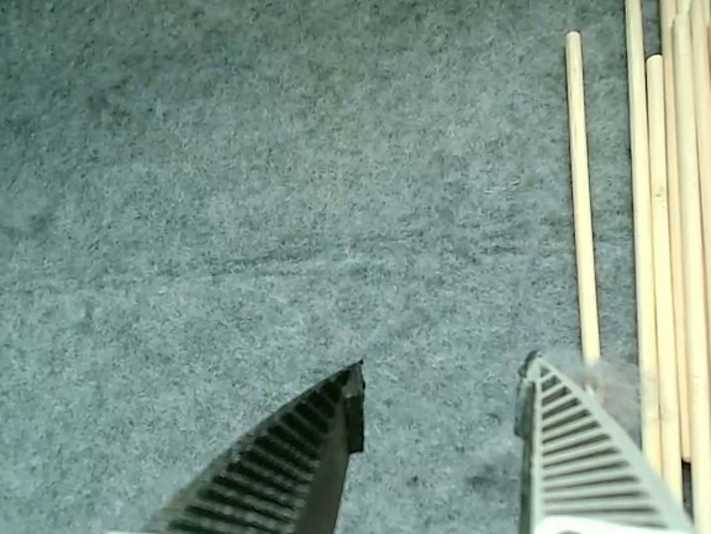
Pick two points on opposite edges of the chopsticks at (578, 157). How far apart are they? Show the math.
Real span ≈ 12.3 cm
Edges: (570, 32), (591, 359)
Span in the image = sqrt((591 - 570)^2 + (359 - 32)^2) = 328 px
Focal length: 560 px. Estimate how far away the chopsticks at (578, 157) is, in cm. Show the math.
Distance = focal length * real span / span in the image = 560 * 12.3 / 328 = 21.0 cm
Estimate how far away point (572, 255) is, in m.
0.199
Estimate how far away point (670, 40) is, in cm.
19.9
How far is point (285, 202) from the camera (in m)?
0.233
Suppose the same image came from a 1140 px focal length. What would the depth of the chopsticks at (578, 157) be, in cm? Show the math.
Distance = focal length * real span / span in the image = 1140 * 12.3 / 328 = 42.8 cm
